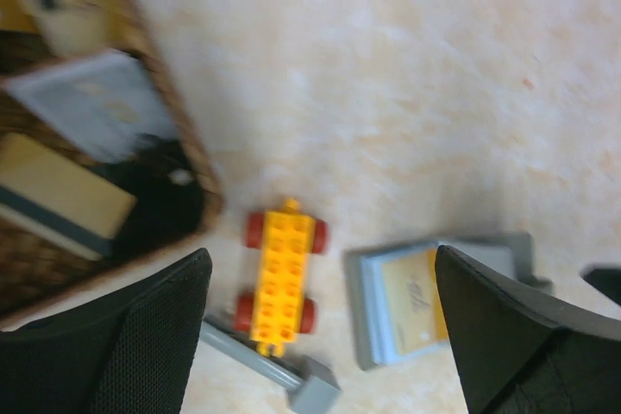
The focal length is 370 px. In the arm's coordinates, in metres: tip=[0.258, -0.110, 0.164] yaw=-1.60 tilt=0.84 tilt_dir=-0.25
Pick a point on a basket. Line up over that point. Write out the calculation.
Basket: pixel (18, 272)
Going straight down, the gripper lands at: (285, 224)
Error right in the image ≈ -0.181 m
Error up in the image ≈ -0.032 m
Image right, in the arm's axes = (cos(yaw), sin(yaw)) = (cos(-1.60), sin(-1.60)) = (-0.029, -1.000)
Image up, in the arm's axes = (-sin(yaw), cos(yaw)) = (1.000, -0.029)
Move = error right × image right + error up × image up = -0.181 × (-0.029, -1.000) + (-0.032) × (1.000, -0.029) = (-0.027, 0.182) m
Target = tip + move = (0.258, -0.110) + (-0.027, 0.182) = (0.231, 0.072) m
Distance to move = √((-0.027)² + 0.182²) = 0.184 m
Already lined up (within 0.02 m)? 0.184 ≥ 0.02, so no
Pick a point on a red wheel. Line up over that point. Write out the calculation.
Red wheel: pixel (254, 223)
Going straight down, the gripper lands at: (285, 224)
Error right in the image ≈ -0.021 m
Error up in the image ≈ 0.000 m
Image right, in the arm's axes = (cos(yaw), sin(yaw)) = (cos(-1.60), sin(-1.60)) = (-0.029, -1.000)
Image up, in the arm's axes = (-sin(yaw), cos(yaw)) = (1.000, -0.029)
Move = error right × image right + error up × image up = -0.021 × (-0.029, -1.000) + 0.000 × (1.000, -0.029) = (0.001, 0.021) m
Target = tip + move = (0.258, -0.110) + (0.001, 0.021) = (0.259, -0.089) m
Distance to move = √(0.001² + 0.021²) = 0.021 m
Already lined up (within 0.02 m)? 0.021 ≥ 0.02, so no
